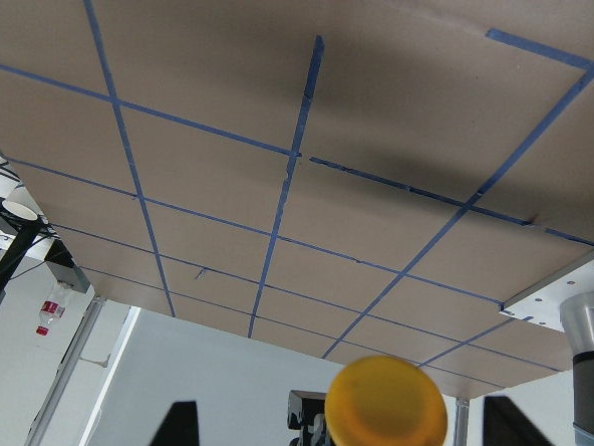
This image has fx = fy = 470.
(1) How should I move, left or right, to get my gripper in line with the yellow button?
Solution: right
